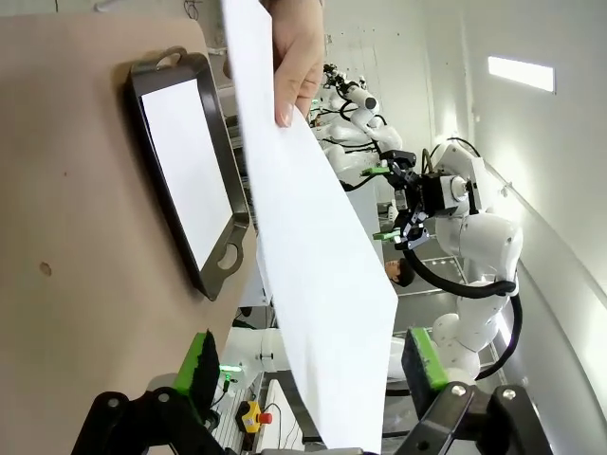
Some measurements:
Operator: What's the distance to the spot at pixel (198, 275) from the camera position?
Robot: 51.0 cm
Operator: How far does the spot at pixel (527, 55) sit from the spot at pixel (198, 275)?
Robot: 313.2 cm
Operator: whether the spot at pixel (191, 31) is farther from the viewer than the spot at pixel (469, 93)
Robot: no
